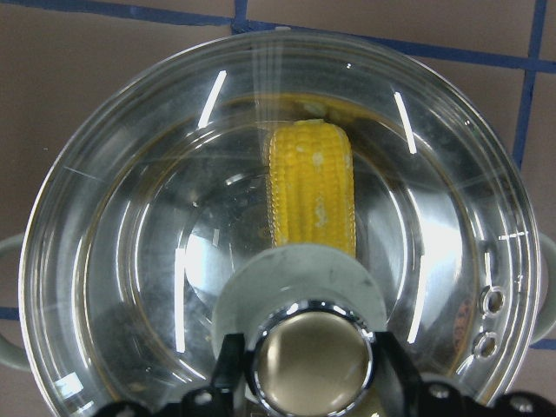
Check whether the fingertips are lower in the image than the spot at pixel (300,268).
Yep.

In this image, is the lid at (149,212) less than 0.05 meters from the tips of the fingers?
Nope.

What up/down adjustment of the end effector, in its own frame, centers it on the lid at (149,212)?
Up 4.8 centimeters.

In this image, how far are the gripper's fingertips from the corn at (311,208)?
9.4 centimeters.

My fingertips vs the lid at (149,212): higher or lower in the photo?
Lower.

